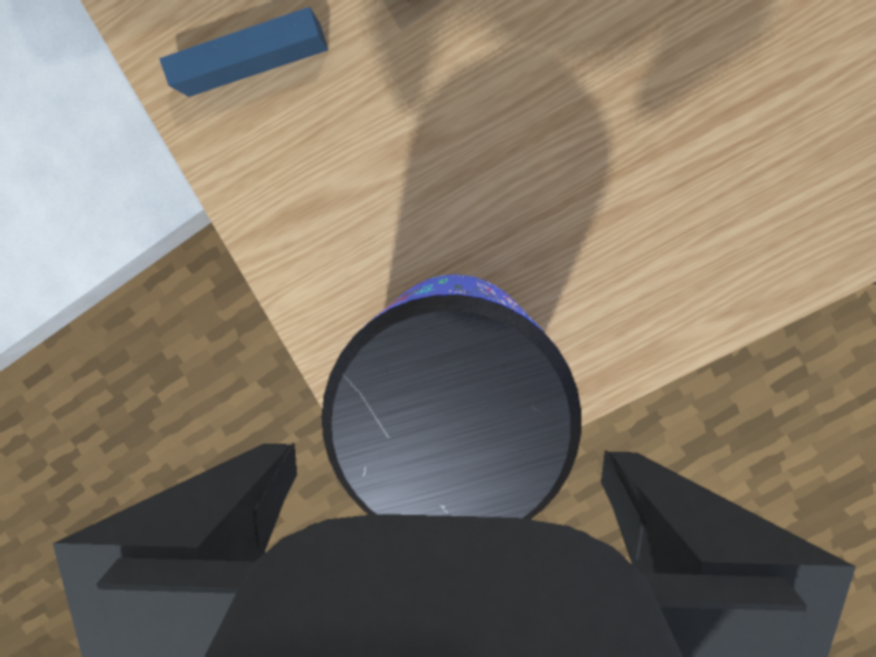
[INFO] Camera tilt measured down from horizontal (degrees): 81°
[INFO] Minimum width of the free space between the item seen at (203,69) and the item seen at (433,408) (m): 0.111 m
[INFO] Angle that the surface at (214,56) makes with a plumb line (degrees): 90°
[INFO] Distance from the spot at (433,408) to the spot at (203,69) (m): 0.182 m
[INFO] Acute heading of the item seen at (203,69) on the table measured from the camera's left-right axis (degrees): 16°
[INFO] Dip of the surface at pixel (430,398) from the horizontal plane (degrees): 0°
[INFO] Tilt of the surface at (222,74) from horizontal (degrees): 88°
